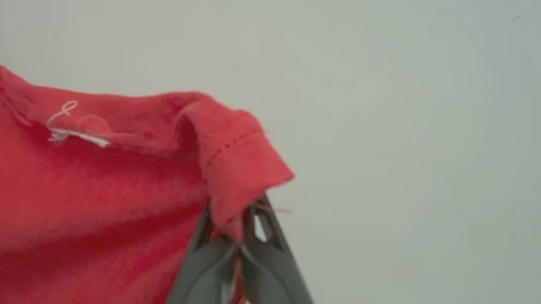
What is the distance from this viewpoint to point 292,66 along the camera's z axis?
1.265 ft

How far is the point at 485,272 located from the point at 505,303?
0.038 m

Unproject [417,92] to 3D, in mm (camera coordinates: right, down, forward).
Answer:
(142, -58, 388)

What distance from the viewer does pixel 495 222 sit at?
14.89 inches

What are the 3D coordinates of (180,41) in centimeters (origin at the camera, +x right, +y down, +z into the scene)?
(-9.2, -11.1, 37.9)

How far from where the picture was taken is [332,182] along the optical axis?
376mm

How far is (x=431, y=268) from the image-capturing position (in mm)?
376

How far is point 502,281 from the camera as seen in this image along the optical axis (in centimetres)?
37.9

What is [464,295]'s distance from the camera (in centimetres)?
37.8

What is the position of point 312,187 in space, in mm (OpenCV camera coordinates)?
(39, 35, 374)

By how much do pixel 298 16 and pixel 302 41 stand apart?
0.025 m

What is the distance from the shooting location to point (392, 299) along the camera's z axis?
1.221 ft

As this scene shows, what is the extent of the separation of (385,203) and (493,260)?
0.389 ft

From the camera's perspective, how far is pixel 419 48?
0.387 metres

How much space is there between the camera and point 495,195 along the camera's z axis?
378 mm
